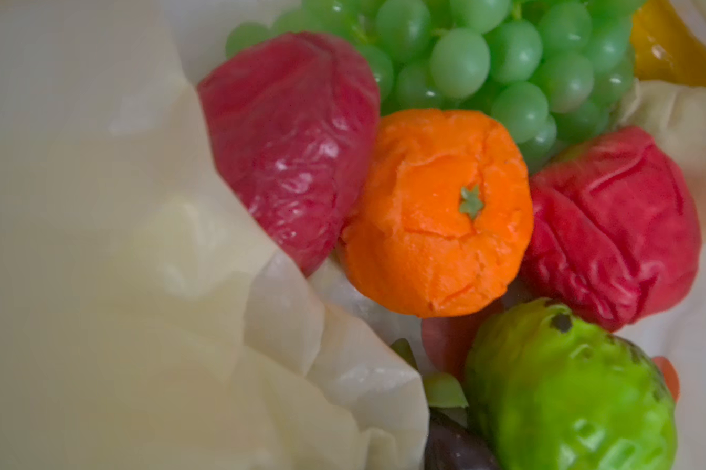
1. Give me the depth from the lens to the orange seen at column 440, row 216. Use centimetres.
Somewhere near 9.4 cm.
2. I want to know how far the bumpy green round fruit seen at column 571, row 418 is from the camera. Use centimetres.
The camera is 9.7 cm from the bumpy green round fruit seen at column 571, row 418.
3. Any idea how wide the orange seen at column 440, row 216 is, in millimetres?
Approximately 49 mm.
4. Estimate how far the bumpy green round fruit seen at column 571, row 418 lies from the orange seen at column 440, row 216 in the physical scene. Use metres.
Estimated: 0.063 m.
